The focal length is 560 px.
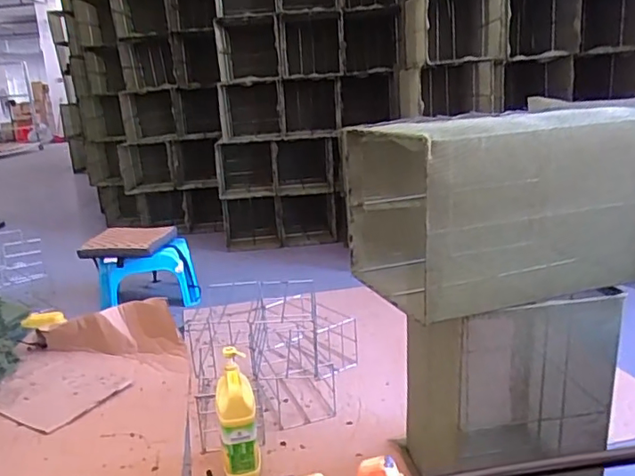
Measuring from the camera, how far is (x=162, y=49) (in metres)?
2.588

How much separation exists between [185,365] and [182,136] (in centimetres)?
158.2

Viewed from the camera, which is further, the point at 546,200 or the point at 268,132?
the point at 268,132

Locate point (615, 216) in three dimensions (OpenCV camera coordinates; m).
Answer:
(0.458, -0.032, 0.900)

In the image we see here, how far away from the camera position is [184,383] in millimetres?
1496

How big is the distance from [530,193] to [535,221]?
0.057 meters

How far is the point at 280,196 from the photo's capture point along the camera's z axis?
261.5 centimetres

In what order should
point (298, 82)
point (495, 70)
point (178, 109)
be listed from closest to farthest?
point (495, 70) → point (298, 82) → point (178, 109)

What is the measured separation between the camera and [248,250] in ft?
8.420

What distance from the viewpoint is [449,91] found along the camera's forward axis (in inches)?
89.34

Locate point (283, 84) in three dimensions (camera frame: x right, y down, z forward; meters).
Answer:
(-0.153, -0.679, 2.498)

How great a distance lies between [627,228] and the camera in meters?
0.918

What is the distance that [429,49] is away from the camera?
2.216 metres

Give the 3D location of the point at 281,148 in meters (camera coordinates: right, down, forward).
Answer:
(-0.166, -0.407, 2.560)

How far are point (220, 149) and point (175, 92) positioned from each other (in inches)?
14.71

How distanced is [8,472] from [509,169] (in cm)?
114.6

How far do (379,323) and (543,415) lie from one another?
833 mm

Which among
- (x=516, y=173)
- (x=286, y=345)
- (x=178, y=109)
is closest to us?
(x=516, y=173)

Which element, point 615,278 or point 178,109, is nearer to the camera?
point 615,278

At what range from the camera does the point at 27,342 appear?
173.5cm

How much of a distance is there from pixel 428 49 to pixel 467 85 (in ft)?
0.679

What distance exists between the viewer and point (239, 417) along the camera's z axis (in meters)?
1.047
